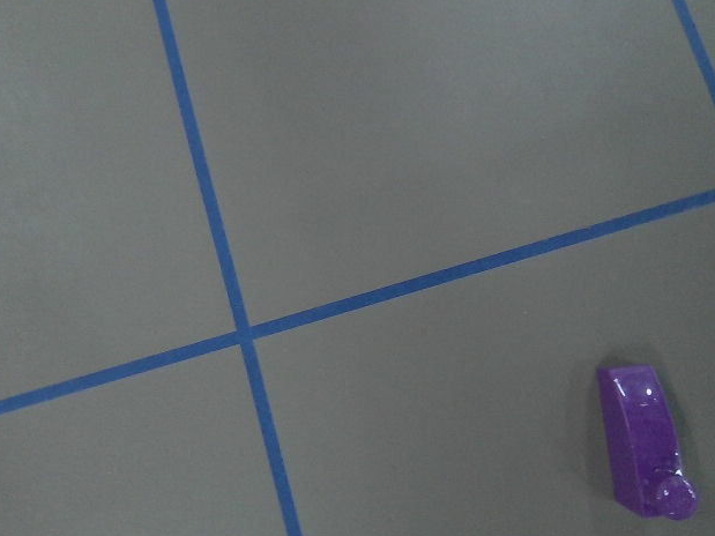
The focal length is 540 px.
Can you tell how far the surface at (x=625, y=305) is from the camera?
Around 40.0 cm
Tell me how far into the scene the surface at (x=79, y=45) sits, measured from the camera.
Around 42.6 cm
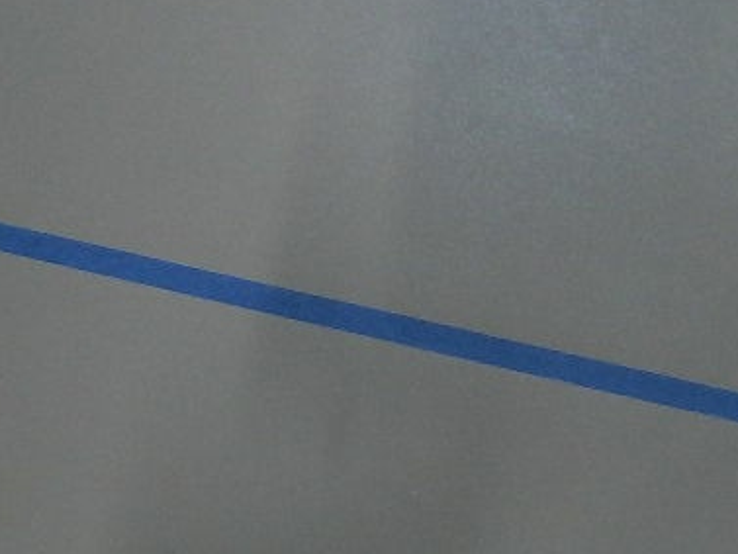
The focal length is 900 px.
Can you tell how far the surface at (x=664, y=519) is from the camera?
Around 29.2 cm
Tell me how far into the scene the surface at (x=61, y=361) sits, measured from the camera.
Around 31.7 cm
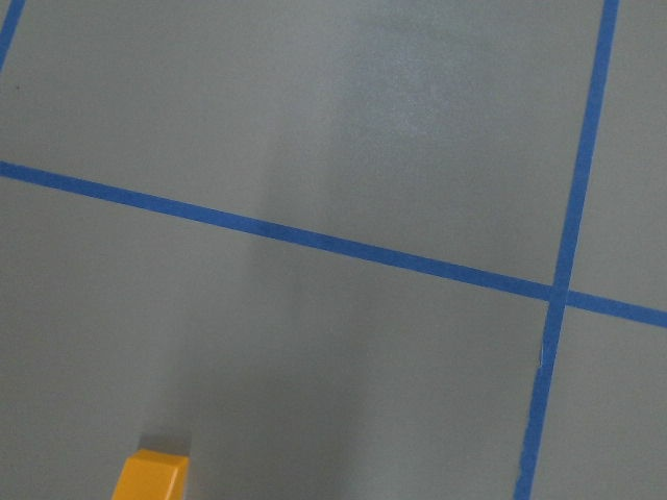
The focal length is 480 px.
Can you tell how far the surface at (x=274, y=283) is from the camera?
Around 30.6 cm
Tell me how far into the scene the surface at (x=516, y=174) sits, measured from the camera.
Around 31.1 cm
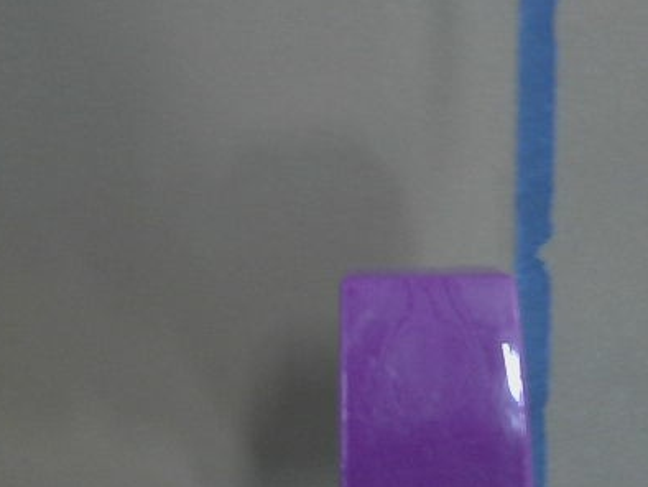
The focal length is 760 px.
Can you tell how far the surface at (x=449, y=124) is from the camera?
Around 18.6 cm
Tell me how far into the scene the surface at (x=188, y=25) sits, measured from the camera.
Around 18.4 cm
